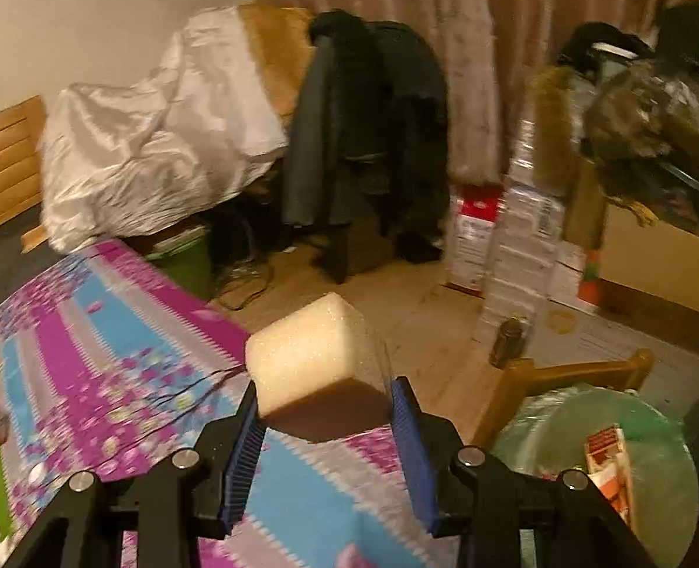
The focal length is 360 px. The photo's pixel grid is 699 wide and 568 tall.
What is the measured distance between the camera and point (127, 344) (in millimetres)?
458

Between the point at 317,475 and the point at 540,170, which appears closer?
the point at 317,475

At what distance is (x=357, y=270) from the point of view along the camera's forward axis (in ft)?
5.104

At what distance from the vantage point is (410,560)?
232 mm

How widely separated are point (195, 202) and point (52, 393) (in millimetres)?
904

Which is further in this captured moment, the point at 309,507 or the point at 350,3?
the point at 350,3

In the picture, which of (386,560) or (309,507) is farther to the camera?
(309,507)

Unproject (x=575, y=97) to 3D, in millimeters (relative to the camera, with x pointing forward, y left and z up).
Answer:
(699, -589, 488)

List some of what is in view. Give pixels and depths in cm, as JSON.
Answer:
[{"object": "dark coat", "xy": [362, 116], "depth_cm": 102.2}, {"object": "striped bedspread", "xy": [105, 374], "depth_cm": 41.0}, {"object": "pale foam block", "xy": [318, 365], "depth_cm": 10.1}]

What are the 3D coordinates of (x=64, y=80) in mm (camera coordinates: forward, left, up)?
(1117, 1367, 1035)

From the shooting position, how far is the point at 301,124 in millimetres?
1048

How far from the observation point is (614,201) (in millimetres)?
519

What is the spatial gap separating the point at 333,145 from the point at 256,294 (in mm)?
693

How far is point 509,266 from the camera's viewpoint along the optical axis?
100.0 cm

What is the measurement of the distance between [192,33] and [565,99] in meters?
1.660

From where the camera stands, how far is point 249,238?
148.3cm

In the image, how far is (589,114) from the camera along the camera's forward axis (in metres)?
0.513

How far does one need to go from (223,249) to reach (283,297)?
336 mm
